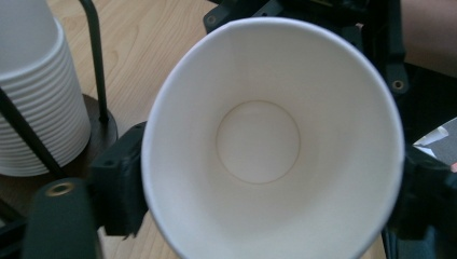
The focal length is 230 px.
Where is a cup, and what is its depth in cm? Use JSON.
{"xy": [264, 141], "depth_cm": 12.1}
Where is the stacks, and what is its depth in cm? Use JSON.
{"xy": [38, 108], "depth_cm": 13.5}
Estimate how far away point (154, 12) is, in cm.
36.4
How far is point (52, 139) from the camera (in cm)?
15.8
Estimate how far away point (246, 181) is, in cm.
11.9
